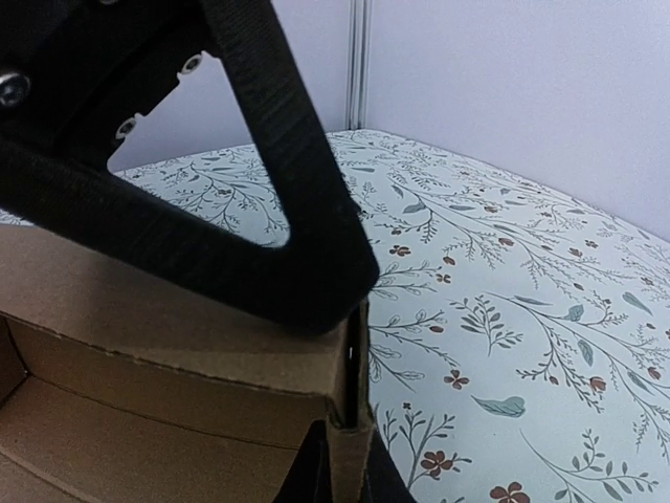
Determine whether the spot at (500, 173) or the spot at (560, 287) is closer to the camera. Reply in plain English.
The spot at (560, 287) is nearer the lens.
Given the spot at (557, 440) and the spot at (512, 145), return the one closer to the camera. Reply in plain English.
The spot at (557, 440) is closer.
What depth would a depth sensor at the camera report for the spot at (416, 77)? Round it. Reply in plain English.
Somewhere near 59 centimeters.
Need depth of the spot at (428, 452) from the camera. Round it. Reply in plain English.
I'd say 13 centimeters.
